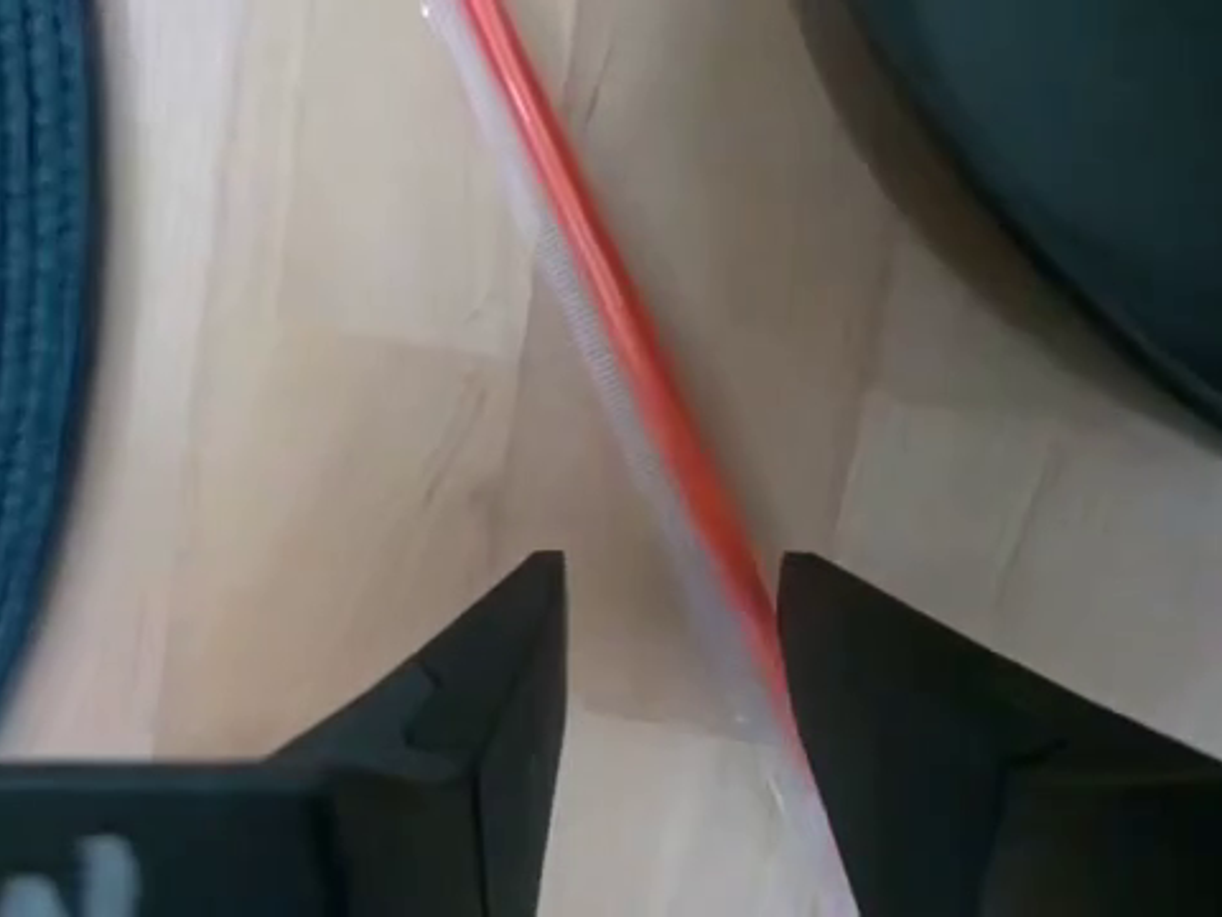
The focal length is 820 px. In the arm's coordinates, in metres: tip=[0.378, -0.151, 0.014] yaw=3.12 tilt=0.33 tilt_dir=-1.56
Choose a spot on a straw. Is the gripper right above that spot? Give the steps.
Straw: at (635, 383)
Where the gripper would land: (646, 564)
Offset right in the image ≈ -0.003 m
Offset up in the image ≈ 0.028 m
Image right, in the arm's axes = (cos(yaw), sin(yaw)) = (cos(3.12), sin(3.12)) = (-1.000, 0.022)
Image up, in the arm's axes = (-sin(yaw), cos(yaw)) = (-0.022, -1.000)
Move = offset right × image right + offset up × image up = -0.003 × (-1.000, 0.022) + 0.028 × (-0.022, -1.000) = (0.002, -0.028) m
New position = tip + move = (0.378, -0.151) + (0.002, -0.028) = (0.380, -0.179) m
Length of the move = √(0.002² + (-0.028)²) = 0.028 m
Lined up (within 0.02 m)? 0.028 ≥ 0.02, so no
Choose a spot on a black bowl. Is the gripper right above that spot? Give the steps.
Black bowl: at (1195, 207)
Where the gripper would land: (646, 564)
Offset right in the image ≈ 0.075 m
Offset up in the image ≈ 0.053 m
Image right, in the arm's axes = (cos(yaw), sin(yaw)) = (cos(3.12), sin(3.12)) = (-1.000, 0.022)
Image up, in the arm's axes = (-sin(yaw), cos(yaw)) = (-0.022, -1.000)
Move = offset right × image right + offset up × image up = 0.075 × (-1.000, 0.022) + 0.053 × (-0.022, -1.000) = (-0.076, -0.051) m
New position = tip + move = (0.378, -0.151) + (-0.076, -0.051) = (0.302, -0.202) m
Length of the move = √((-0.076)² + (-0.051)²) = 0.092 m
Lined up (within 0.02 m)? 0.092 ≥ 0.02, so no
